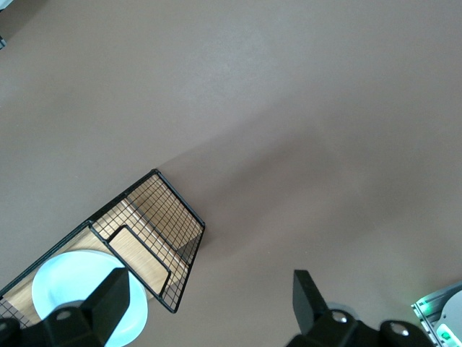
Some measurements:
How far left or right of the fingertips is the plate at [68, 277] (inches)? left by 9.7 in
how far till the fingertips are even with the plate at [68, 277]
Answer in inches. roughly 10.3 in
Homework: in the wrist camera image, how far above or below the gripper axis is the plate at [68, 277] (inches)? down by 5.3 in
